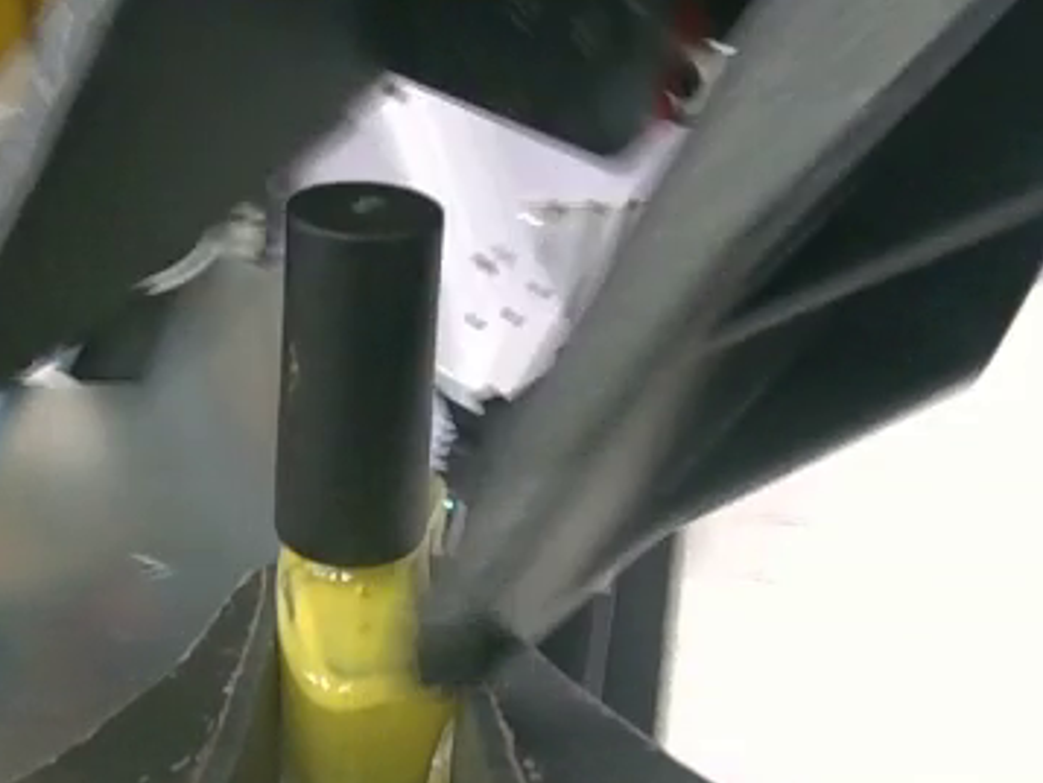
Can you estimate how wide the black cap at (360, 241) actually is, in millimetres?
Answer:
Approx. 14 mm
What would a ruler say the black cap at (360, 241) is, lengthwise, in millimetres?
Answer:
Approx. 36 mm
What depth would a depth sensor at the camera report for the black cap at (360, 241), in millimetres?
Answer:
Approx. 98 mm
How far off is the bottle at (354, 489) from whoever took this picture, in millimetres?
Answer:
Approx. 108 mm
